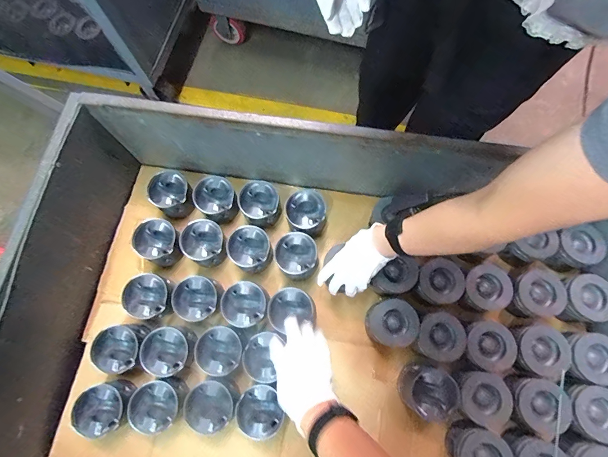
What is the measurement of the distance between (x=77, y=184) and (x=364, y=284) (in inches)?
23.09

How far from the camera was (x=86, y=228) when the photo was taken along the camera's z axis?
68.0cm

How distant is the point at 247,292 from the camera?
2.154ft

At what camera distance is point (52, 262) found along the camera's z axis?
23.66 inches

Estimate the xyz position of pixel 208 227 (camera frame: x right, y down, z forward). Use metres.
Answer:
(-0.203, -0.003, 0.692)

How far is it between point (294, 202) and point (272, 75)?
910mm

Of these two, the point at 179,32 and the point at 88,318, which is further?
the point at 179,32

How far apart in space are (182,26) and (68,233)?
107.0cm

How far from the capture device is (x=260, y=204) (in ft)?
2.415

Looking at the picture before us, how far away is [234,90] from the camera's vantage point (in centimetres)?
138.4

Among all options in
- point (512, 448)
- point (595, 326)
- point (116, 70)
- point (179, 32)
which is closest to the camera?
point (512, 448)

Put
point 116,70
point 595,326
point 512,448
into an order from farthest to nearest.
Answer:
1. point 116,70
2. point 595,326
3. point 512,448

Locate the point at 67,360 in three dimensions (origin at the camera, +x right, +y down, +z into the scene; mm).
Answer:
(-471, 262, 648)

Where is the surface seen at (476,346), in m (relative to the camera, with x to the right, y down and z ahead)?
(0.327, 0.223, 0.619)

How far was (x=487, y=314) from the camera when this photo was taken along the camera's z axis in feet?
2.210

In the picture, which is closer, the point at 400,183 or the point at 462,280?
the point at 462,280

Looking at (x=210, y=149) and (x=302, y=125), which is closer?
(x=302, y=125)

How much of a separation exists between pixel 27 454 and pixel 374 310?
0.678m

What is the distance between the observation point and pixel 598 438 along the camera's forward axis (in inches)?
22.14

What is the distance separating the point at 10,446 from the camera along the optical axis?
0.552 metres

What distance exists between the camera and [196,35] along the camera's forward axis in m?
1.414

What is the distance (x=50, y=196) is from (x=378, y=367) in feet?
2.270

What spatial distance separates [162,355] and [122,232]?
31.3 centimetres
